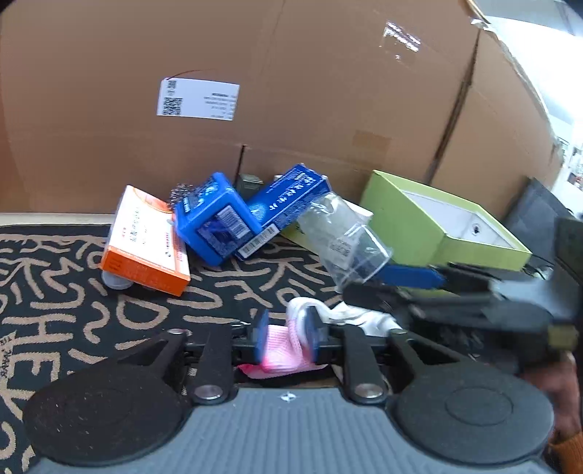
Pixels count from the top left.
> Find the distance between point 74,328 and point 409,123.
A. 18 in B. 13 in C. 37 in D. 26 in
A.
> the depth at point 179,399?
A. 4 in B. 2 in C. 6 in
B.
> Is it the case that point 74,328 is closer to the camera than point 107,173?
A. No B. Yes
B.
